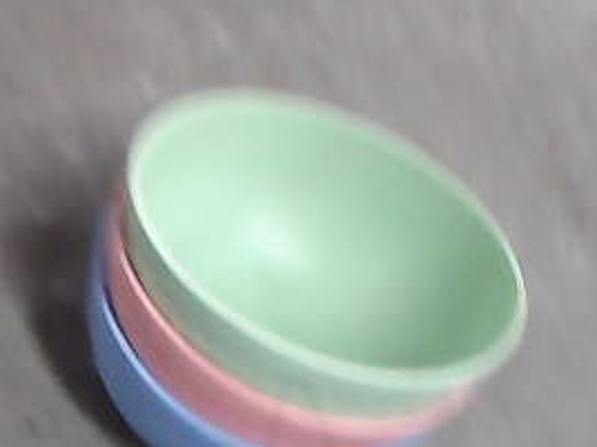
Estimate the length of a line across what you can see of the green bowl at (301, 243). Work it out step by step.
True span ≈ 14.7 cm
Opposite edges: (130, 163), (508, 352)
Span in pixels = √((508 − 130)² + (352 − 163)²) = 423 px
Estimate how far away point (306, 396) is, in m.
0.316
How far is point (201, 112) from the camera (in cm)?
39.0
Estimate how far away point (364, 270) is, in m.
0.441
